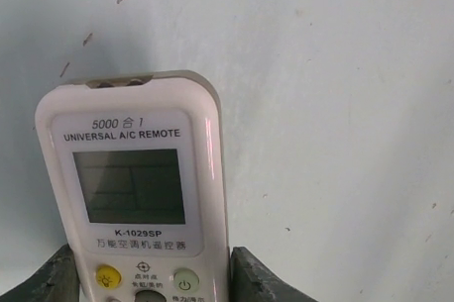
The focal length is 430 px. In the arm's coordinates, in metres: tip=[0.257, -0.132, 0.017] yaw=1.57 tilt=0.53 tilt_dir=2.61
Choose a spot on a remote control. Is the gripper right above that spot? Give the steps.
Remote control: at (128, 130)
Spot straight below the gripper: (160, 260)
Error right in the picture ≈ -0.014 m
Error up in the picture ≈ 0.051 m
Picture right, in the arm's axes = (cos(yaw), sin(yaw)) = (cos(1.57), sin(1.57)) = (0.001, 1.000)
Picture up, in the arm's axes = (-sin(yaw), cos(yaw)) = (-1.000, 0.001)
Move = error right · picture right + error up · picture up = -0.014 · (0.001, 1.000) + 0.051 · (-1.000, 0.001) = (-0.051, -0.014) m
Target = tip + move = (0.257, -0.132) + (-0.051, -0.014) = (0.206, -0.146) m
Distance to move = √((-0.051)² + (-0.014)²) = 0.053 m
Lined up (within 0.02 m)? 0.053 ≥ 0.02, so no
